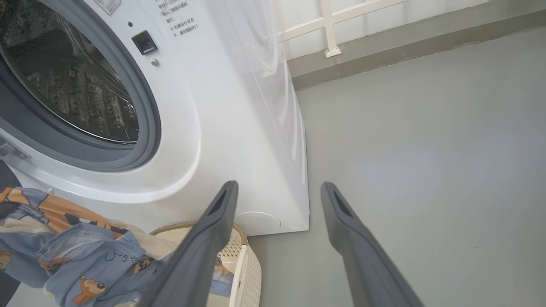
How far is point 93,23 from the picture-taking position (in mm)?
225

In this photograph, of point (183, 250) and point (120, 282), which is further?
point (120, 282)

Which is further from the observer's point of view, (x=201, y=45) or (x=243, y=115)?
(x=243, y=115)

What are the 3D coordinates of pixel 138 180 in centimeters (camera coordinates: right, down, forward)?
(-27.5, 5.4, 42.0)

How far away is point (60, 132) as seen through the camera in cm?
41.2

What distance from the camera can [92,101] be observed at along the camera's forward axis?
0.542 metres

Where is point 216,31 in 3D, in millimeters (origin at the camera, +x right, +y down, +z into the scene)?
(-58, -126, 211)

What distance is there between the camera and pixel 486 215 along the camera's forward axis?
39.4 cm

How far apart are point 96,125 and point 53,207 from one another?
323 mm

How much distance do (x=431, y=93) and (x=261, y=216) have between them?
691 millimetres

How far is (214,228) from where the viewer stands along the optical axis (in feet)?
0.250

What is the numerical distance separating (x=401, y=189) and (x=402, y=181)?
0.027 metres

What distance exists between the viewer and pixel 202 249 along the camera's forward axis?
68 millimetres

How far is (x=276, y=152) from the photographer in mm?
331

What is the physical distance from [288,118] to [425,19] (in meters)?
0.938

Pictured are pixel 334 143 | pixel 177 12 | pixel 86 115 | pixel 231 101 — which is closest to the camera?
pixel 177 12

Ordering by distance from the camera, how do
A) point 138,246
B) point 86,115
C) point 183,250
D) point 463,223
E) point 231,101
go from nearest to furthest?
1. point 183,250
2. point 231,101
3. point 138,246
4. point 463,223
5. point 86,115

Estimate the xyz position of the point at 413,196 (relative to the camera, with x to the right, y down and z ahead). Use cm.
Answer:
(31.9, 9.7, 47.2)

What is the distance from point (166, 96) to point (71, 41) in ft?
1.699

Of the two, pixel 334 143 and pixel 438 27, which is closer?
pixel 334 143

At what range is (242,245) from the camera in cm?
37.3

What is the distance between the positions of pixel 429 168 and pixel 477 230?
0.549 feet

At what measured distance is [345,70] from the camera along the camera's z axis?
3.001ft
